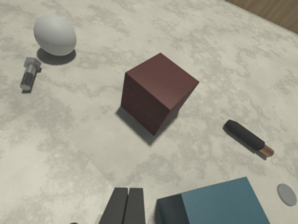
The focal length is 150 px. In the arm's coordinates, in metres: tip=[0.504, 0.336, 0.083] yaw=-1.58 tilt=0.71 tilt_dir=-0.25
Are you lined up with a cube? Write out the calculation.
Cube: at (156, 91)
Spot straight below the gripper: (126, 198)
Error right in the picture ≈ 0.011 m
Error up in the picture ≈ 0.070 m
Picture right, in the arm's axes = (cos(yaw), sin(yaw)) = (cos(-1.58), sin(-1.58)) = (-0.009, -1.000)
Picture up, in the arm's axes = (-sin(yaw), cos(yaw)) = (1.000, -0.009)
Move = error right × picture right + error up × picture up = 0.011 × (-0.009, -1.000) + 0.070 × (1.000, -0.009) = (0.070, -0.012) m
New position = tip + move = (0.504, 0.336) + (0.070, -0.012) = (0.574, 0.324) m
Length of the move = √(0.070² + (-0.012)²) = 0.071 m
Lined up (within 0.02 m)? 0.071 ≥ 0.02, so no
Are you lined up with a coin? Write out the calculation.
Coin: at (287, 194)
Spot straight below the gripper: (126, 198)
Error right in the picture ≈ 0.156 m
Error up in the picture ≈ 0.007 m
Picture right, in the arm's axes = (cos(yaw), sin(yaw)) = (cos(-1.58), sin(-1.58)) = (-0.009, -1.000)
Picture up, in the arm's axes = (-sin(yaw), cos(yaw)) = (1.000, -0.009)
Move = error right × picture right + error up × picture up = 0.156 × (-0.009, -1.000) + 0.007 × (1.000, -0.009) = (0.006, -0.156) m
New position = tip + move = (0.504, 0.336) + (0.006, -0.156) = (0.510, 0.180) m
Length of the move = √(0.006² + (-0.156)²) = 0.156 m
Lined up (within 0.02 m)? 0.156 ≥ 0.02, so no
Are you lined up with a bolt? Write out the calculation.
Bolt: at (30, 72)
Spot straight below the gripper: (126, 198)
Error right in the picture ≈ -0.103 m
Error up in the picture ≈ 0.101 m
Picture right, in the arm's axes = (cos(yaw), sin(yaw)) = (cos(-1.58), sin(-1.58)) = (-0.009, -1.000)
Picture up, in the arm's axes = (-sin(yaw), cos(yaw)) = (1.000, -0.009)
Move = error right × picture right + error up × picture up = -0.103 × (-0.009, -1.000) + 0.101 × (1.000, -0.009) = (0.102, 0.102) m
New position = tip + move = (0.504, 0.336) + (0.102, 0.102) = (0.606, 0.438) m
Length of the move = √(0.102² + 0.102²) = 0.144 m
Lined up (within 0.02 m)? 0.144 ≥ 0.02, so no
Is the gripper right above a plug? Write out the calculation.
Plug: at (248, 138)
Spot straight below the gripper: (126, 198)
Error right in the picture ≈ 0.125 m
Error up in the picture ≈ 0.059 m
Picture right, in the arm's axes = (cos(yaw), sin(yaw)) = (cos(-1.58), sin(-1.58)) = (-0.009, -1.000)
Picture up, in the arm's axes = (-sin(yaw), cos(yaw)) = (1.000, -0.009)
Move = error right × picture right + error up × picture up = 0.125 × (-0.009, -1.000) + 0.059 × (1.000, -0.009) = (0.058, -0.126) m
New position = tip + move = (0.504, 0.336) + (0.058, -0.126) = (0.562, 0.210) m
Length of the move = √(0.058² + (-0.126)²) = 0.139 m
Lined up (within 0.02 m)? 0.139 ≥ 0.02, so no
